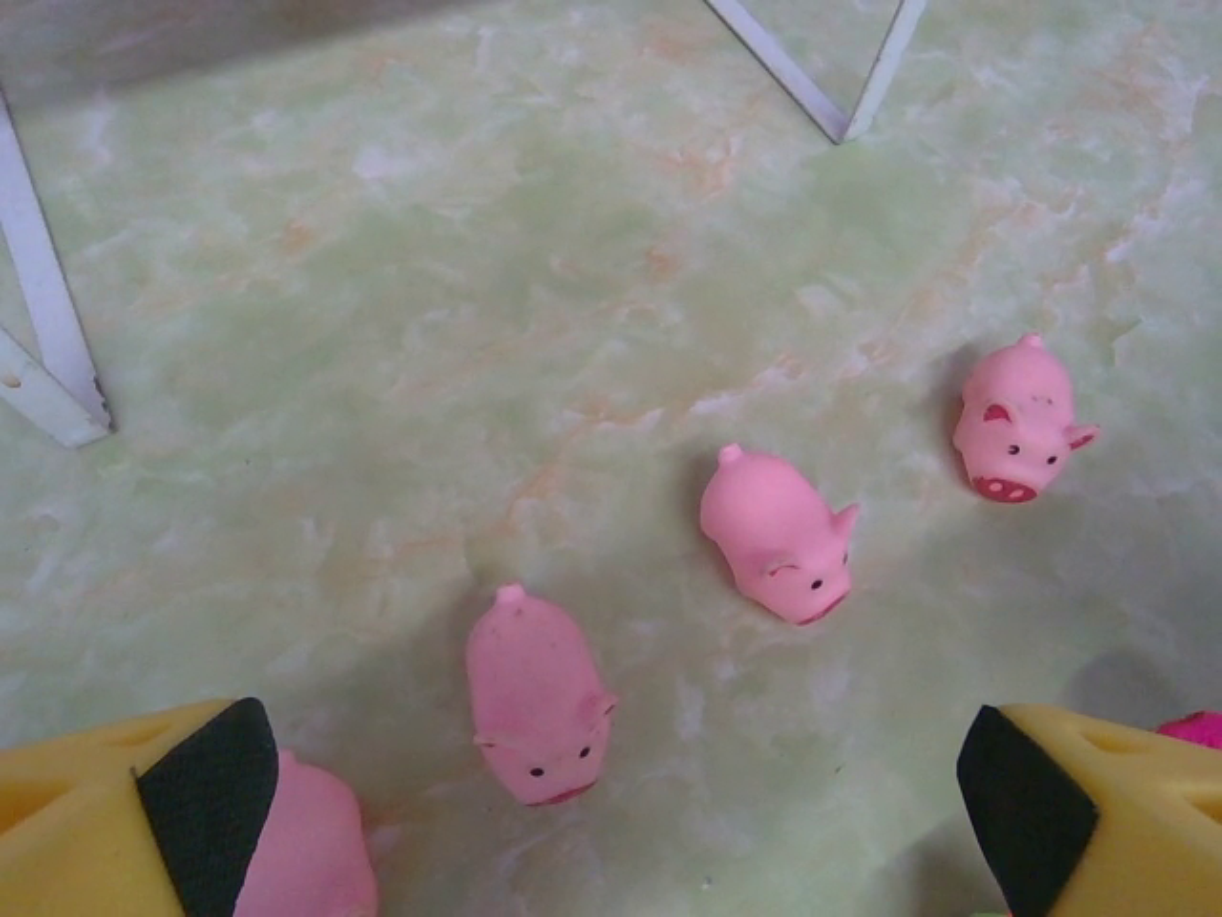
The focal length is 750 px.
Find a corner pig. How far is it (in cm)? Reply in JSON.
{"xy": [1016, 434], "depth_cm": 21.0}
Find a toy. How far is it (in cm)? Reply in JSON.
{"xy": [783, 543], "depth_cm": 18.9}
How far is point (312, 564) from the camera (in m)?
0.20
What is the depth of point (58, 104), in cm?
26.7
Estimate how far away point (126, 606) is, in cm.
19.1
